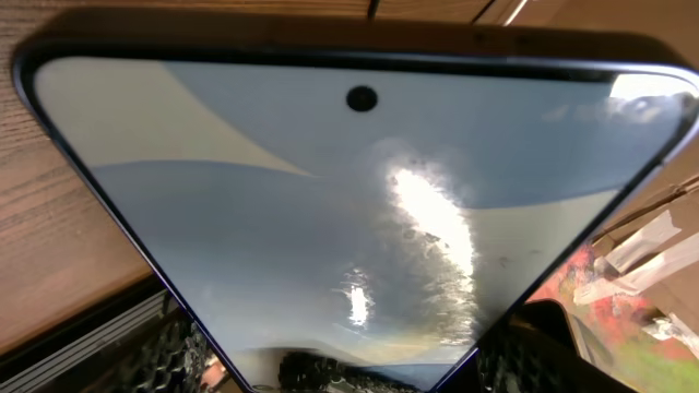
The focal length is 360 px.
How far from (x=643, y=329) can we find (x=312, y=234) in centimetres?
113.7

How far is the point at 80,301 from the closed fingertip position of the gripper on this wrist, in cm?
28.5

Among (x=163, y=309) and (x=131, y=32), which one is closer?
(x=131, y=32)

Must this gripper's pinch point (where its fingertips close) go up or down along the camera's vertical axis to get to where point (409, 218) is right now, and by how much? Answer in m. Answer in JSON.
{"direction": "up", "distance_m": 0.030}

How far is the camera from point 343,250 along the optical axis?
2.57 inches

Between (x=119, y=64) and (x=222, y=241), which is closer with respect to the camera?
(x=119, y=64)

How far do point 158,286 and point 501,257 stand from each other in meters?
0.343

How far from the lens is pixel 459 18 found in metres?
0.369

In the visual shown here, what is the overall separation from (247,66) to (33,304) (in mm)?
293

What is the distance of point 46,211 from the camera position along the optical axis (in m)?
0.181

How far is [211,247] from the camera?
0.065m

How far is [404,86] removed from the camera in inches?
1.73

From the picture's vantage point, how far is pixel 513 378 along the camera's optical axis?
0.264 ft

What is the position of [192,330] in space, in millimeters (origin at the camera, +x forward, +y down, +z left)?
(84, 32, 37)

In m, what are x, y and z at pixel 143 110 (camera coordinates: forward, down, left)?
(0.047, -0.011, 0.027)

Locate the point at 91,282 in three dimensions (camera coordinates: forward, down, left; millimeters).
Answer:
(266, 64, 196)

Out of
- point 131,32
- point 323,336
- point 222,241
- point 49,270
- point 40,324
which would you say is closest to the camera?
point 131,32

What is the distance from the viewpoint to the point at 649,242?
0.788m

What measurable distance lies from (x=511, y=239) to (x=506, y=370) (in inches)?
1.61

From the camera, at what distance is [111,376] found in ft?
0.191

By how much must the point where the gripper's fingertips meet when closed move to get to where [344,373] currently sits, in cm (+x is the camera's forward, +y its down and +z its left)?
(0.5, 1.6, 0.1)

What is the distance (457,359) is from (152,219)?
79 millimetres

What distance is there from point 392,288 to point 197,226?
40 millimetres

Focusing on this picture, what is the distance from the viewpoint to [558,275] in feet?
3.139

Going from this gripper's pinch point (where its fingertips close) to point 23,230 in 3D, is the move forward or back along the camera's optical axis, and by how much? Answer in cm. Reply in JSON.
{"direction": "forward", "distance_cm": 8.5}

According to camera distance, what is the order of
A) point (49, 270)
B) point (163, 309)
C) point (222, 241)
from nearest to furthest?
point (222, 241) → point (49, 270) → point (163, 309)

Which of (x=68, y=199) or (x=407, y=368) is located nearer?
(x=407, y=368)
